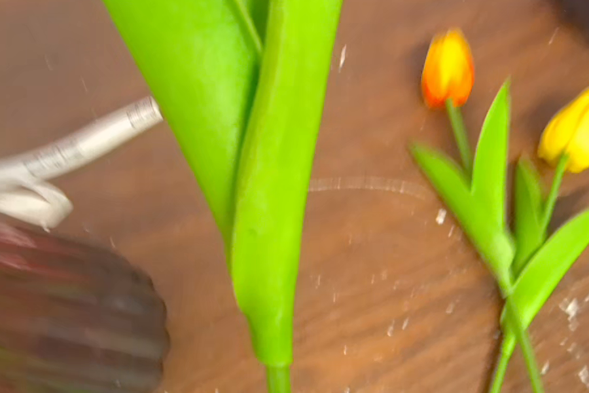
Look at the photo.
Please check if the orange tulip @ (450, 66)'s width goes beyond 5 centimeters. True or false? False.
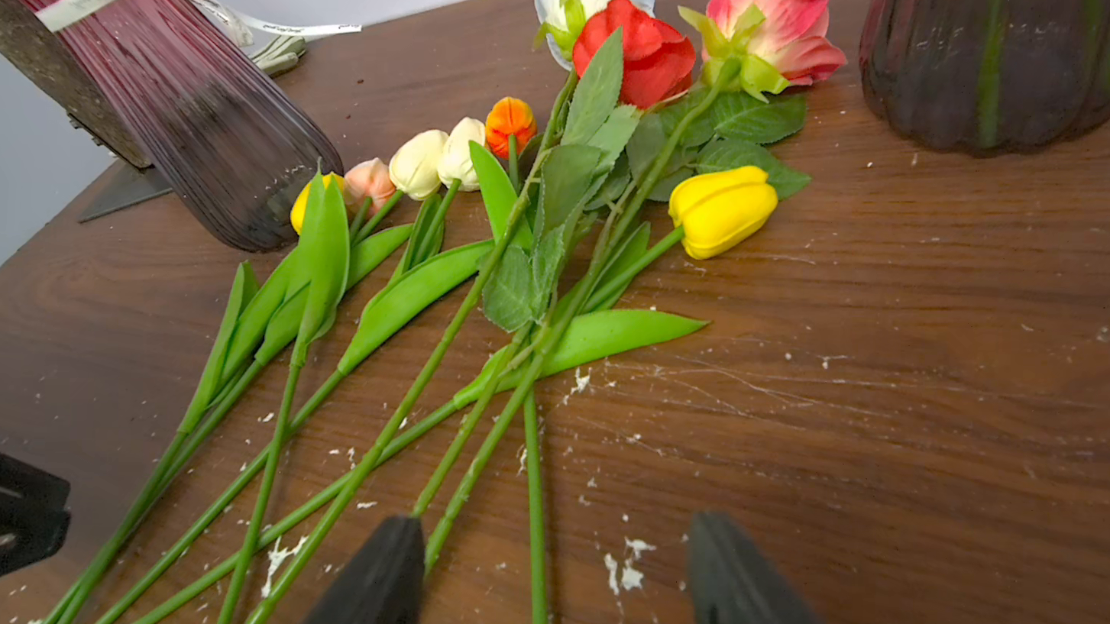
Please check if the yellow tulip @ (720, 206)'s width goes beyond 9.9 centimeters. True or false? False.
